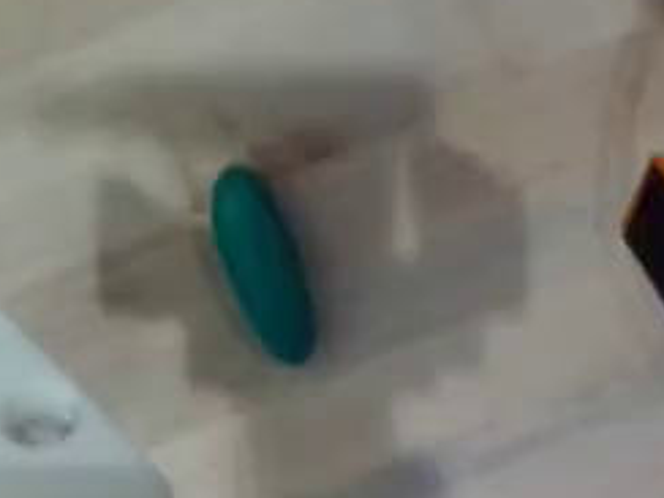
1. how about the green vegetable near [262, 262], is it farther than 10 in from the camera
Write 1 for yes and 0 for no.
1
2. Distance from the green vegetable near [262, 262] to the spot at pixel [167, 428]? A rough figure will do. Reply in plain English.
4 in or so.
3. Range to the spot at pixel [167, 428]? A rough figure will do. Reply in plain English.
I'd say 18 in.
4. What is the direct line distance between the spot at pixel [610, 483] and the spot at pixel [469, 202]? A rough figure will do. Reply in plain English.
Roughly 6 in in a straight line.
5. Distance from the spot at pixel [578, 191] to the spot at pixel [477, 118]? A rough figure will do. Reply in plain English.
Estimated: 2 in.
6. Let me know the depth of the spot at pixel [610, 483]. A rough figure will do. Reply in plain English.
Maybe 19 in.
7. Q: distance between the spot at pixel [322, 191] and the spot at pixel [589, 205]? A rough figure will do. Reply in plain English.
About 5 in apart.
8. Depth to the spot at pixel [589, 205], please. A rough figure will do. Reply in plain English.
Approximately 19 in.
